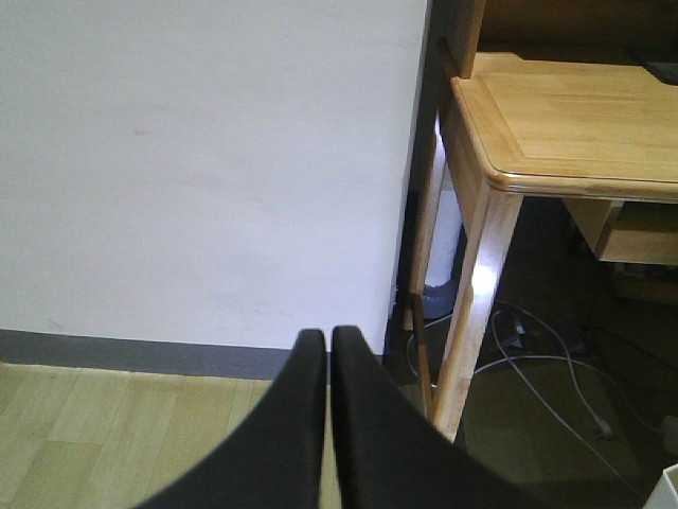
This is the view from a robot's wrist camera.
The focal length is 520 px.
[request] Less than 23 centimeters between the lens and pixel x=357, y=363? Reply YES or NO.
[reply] YES
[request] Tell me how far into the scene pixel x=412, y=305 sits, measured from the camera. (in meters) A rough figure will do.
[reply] It's roughly 1.32 meters from the lens.
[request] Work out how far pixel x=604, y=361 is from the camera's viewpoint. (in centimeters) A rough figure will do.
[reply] It's 133 centimeters away.
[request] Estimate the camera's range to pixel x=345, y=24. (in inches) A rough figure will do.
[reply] Around 30 inches.
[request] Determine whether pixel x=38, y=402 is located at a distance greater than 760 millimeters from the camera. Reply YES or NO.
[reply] YES
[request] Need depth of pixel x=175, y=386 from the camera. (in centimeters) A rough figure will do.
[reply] Close to 120 centimeters.
